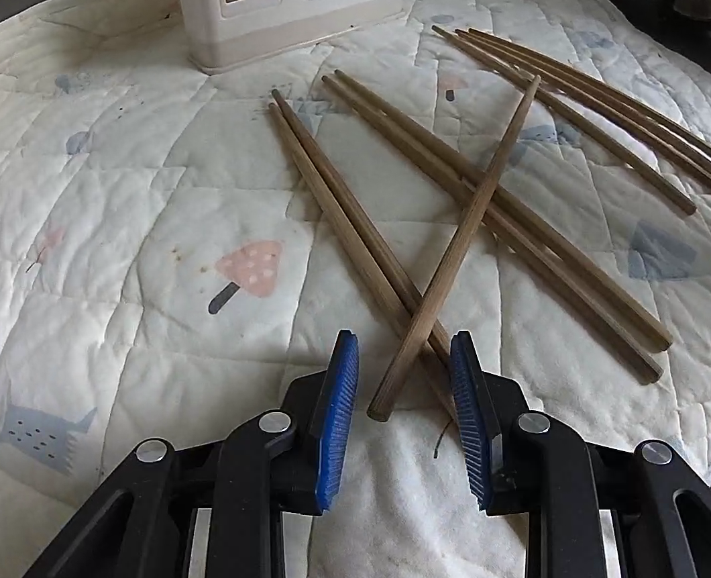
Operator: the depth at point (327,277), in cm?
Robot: 15.7 centimetres.
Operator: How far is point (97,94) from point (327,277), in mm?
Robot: 240 millimetres.
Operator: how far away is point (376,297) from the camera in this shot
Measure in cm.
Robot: 15.1 centimetres.
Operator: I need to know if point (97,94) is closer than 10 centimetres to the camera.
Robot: No.
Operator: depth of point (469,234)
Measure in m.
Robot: 0.164 metres.
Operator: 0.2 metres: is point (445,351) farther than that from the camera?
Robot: No.
